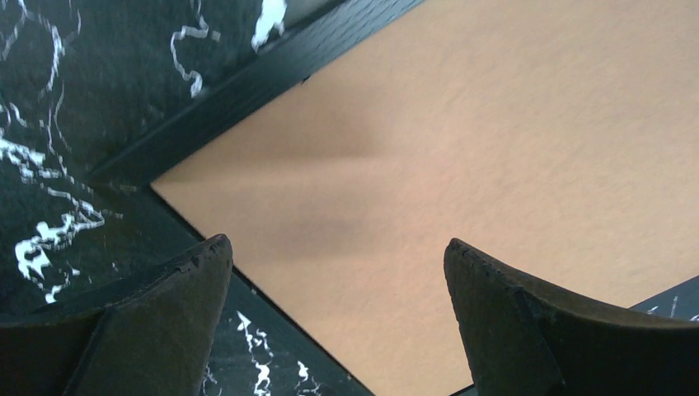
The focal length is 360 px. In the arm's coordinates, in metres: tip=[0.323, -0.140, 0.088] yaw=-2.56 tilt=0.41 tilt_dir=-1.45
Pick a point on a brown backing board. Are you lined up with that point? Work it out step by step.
Brown backing board: at (494, 129)
Spot straight below the gripper: (318, 185)
Gap right in the picture: about 0.098 m
Gap up in the picture: about 0.027 m
Picture right, in the arm's axes = (cos(yaw), sin(yaw)) = (cos(-2.56), sin(-2.56)) = (-0.836, -0.549)
Picture up, in the arm's axes = (-sin(yaw), cos(yaw)) = (0.549, -0.836)
Move = gap right * picture right + gap up * picture up = 0.098 * (-0.836, -0.549) + 0.027 * (0.549, -0.836) = (-0.067, -0.076) m
New position = tip + move = (0.323, -0.140) + (-0.067, -0.076) = (0.256, -0.216) m
Length of the move = sqrt((-0.067)^2 + (-0.076)^2) = 0.101 m
Lined up (within 0.02 m)? 0.101 >= 0.02, so no
